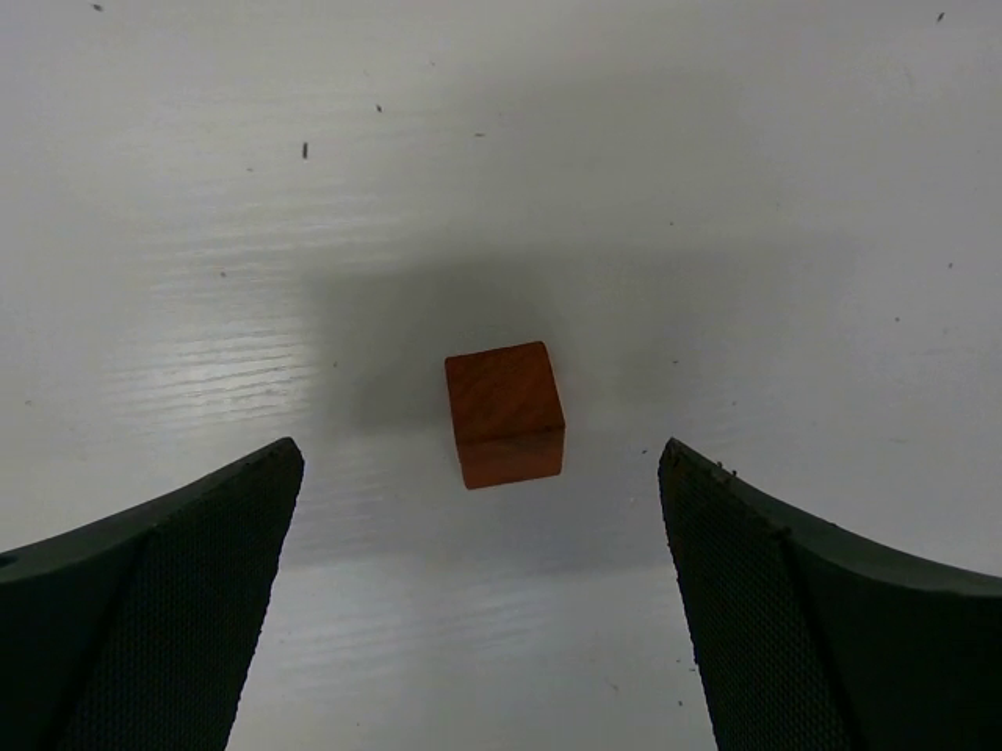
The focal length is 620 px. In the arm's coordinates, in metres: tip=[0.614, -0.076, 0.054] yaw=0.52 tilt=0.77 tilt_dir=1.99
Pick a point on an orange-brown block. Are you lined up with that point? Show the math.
Orange-brown block: at (503, 390)
Where the gripper would land if it went straight down: (473, 439)
Offset right in the image ≈ 0.009 m
Offset up in the image ≈ 0.012 m
Image right, in the arm's axes = (cos(yaw), sin(yaw)) = (cos(0.52), sin(0.52)) = (0.868, 0.497)
Image up, in the arm's axes = (-sin(yaw), cos(yaw)) = (-0.497, 0.868)
Move = offset right · image right + offset up · image up = 0.009 · (0.868, 0.497) + 0.012 · (-0.497, 0.868) = (0.002, 0.015) m
Goal = tip + move = (0.614, -0.076) + (0.002, 0.015) = (0.616, -0.061) m
Distance to move = √(0.002² + 0.015²) = 0.015 m
Lined up (within 0.02 m)? 0.015 < 0.02, so yes
